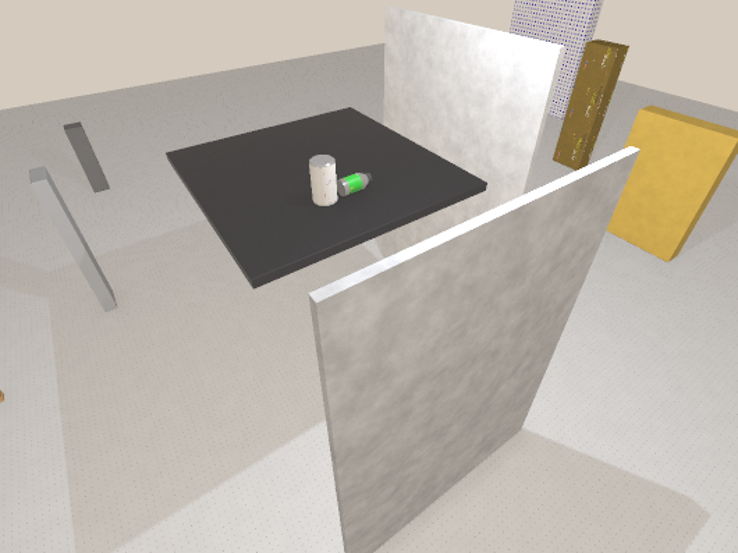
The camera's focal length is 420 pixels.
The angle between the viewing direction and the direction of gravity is 47°.
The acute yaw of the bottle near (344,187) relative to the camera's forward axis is 54°.
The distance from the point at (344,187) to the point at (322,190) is 7.0 cm.
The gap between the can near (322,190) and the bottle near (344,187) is 1.4 cm.
